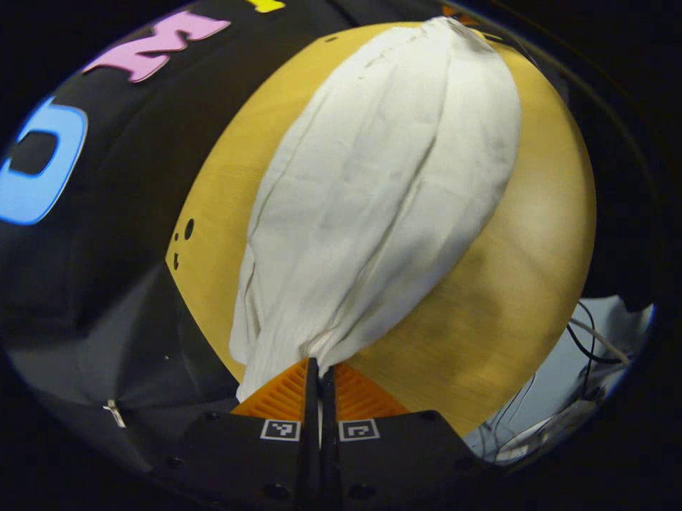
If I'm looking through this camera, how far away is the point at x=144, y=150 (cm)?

31.8cm.

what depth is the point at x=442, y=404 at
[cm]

13.6cm.

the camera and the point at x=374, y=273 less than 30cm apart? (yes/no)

Yes.

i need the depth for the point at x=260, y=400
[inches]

3.5in.

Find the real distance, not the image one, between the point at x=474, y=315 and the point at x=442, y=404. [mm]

90mm.

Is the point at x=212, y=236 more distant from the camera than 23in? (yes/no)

No.

